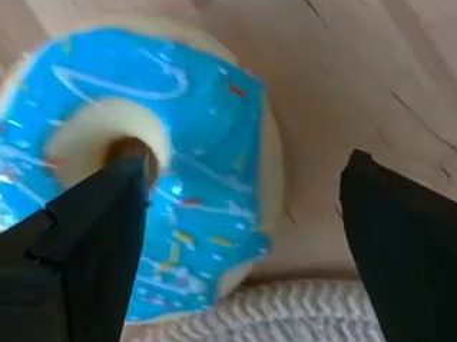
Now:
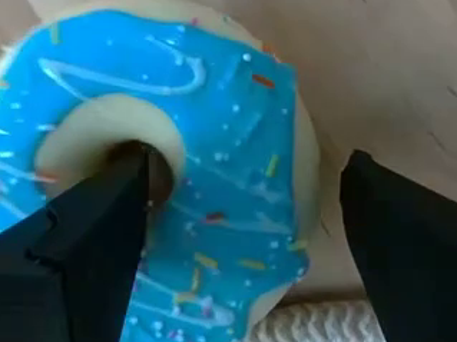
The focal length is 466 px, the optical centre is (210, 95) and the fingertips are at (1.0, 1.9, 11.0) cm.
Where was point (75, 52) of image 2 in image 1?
[82, 61]
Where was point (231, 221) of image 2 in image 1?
[205, 205]
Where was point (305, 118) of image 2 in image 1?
[271, 121]
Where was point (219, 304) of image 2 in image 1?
[193, 274]
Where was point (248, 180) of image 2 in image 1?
[221, 173]
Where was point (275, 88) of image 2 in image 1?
[247, 96]
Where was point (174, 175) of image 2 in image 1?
[159, 166]
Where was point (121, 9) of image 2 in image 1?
[120, 27]
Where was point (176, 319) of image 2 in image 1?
[157, 286]
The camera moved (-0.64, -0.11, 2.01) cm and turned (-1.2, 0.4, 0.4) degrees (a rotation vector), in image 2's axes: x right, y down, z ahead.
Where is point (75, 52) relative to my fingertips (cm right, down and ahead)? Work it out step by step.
In image 1: (82, 61)
Lens distortion: small
Corrected for the turn = (82, 61) rotated by (1.2, -0.4, -0.4) degrees = (78, 52)
Disparity in x = 78 - 75 = 3 px, too small to triangulate
Depth by eye ≈ 9.0 cm
Right of the camera = (x - centre x) * depth / focal length = (75 - 210) * 9.0 / 466 = -2.6 cm
Down from the camera = (y - centre y) * depth / focal length = (52 - 95) * 9.0 / 466 = -0.8 cm
From the fingertips = (right, down, depth) - fingertips = (-2.6, -0.8, 9.0) - (1.0, 1.9, 11.0) = (-3.6, -2.7, -2.0) cm
Between the fingers? no
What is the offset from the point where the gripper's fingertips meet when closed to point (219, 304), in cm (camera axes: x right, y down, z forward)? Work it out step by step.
In image 1: (193, 274)
Lens distortion: small
Corrected for the turn = (193, 274) rotated by (1.2, -0.4, -0.4) degrees = (191, 263)
Disparity in y = 263 - 304 = -41 px
Pixels from centre = 263 - 95 = 168 px
Depth = (focal length * move down - pixels from centre * move ahead) / disparity = (466 * (-0.11) - 168 * 2.01) / (-41) = (-51.26 - 337.68) / (-41) = -388.94 / (-41) = 9.5 cm
Right of the camera = (x - centre x) * depth / focal length = (219 - 210) * 9.5 / 466 = 0.2 cm
Down from the camera = (y - centre y) * depth / focal length = (304 - 95) * 9.5 / 466 = 4.3 cm
From the fingertips = (right, down, depth) - fingertips = (0.2, 4.3, 9.5) - (1.0, 1.9, 11.0) = (-0.8, 2.4, -1.5) cm
Between the fingers? maybe
